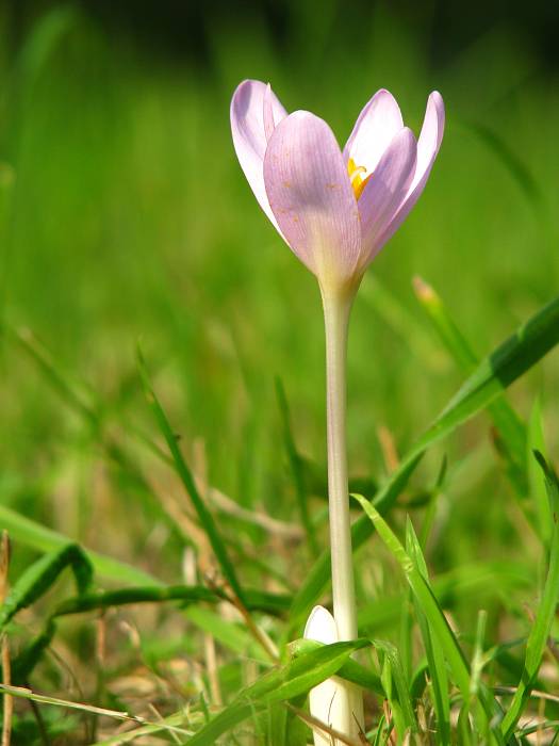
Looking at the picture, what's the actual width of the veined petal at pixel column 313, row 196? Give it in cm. Around 2.0 cm across.
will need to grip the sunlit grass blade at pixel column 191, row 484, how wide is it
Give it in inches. Around 0.1 in across.
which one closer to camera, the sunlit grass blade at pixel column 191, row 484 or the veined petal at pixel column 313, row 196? The veined petal, by the look of it.
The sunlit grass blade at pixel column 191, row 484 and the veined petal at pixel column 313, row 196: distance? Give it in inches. 4.3 in or so.
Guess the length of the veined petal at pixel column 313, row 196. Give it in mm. Roughly 42 mm.
